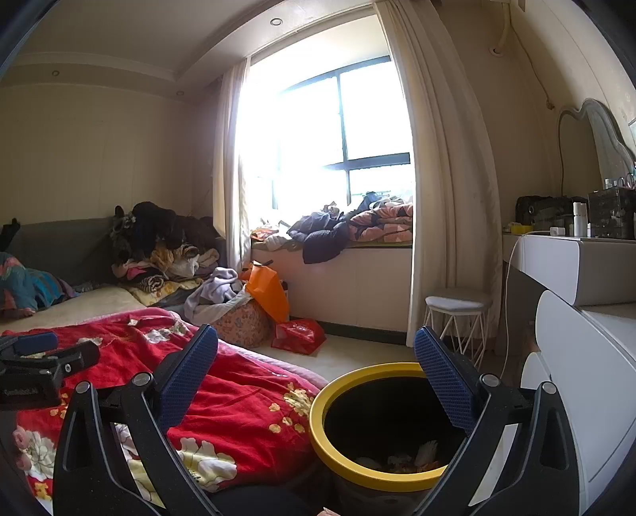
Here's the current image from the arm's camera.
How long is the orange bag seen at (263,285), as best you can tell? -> Roughly 40.7 centimeters.
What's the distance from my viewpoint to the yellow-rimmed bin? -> Roughly 38.9 centimeters.
